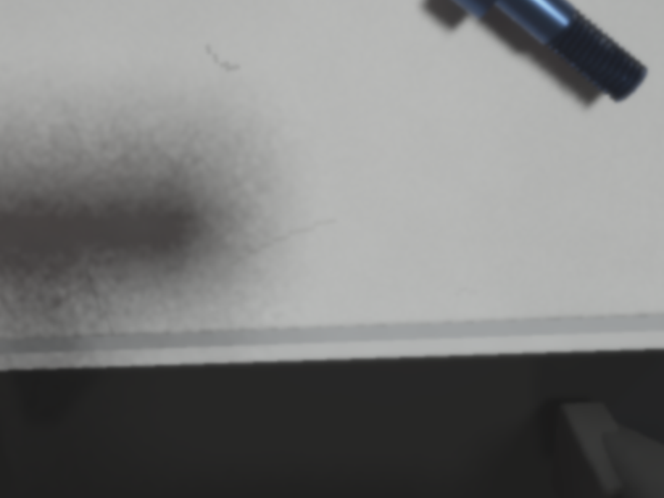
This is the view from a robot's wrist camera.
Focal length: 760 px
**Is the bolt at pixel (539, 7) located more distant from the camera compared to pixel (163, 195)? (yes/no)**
No

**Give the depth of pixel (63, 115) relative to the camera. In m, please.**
About 0.113m

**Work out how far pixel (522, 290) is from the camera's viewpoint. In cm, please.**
About 11.8cm

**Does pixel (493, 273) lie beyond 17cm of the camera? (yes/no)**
No

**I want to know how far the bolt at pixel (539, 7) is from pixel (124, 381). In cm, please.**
About 8.1cm

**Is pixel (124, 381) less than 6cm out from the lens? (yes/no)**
No

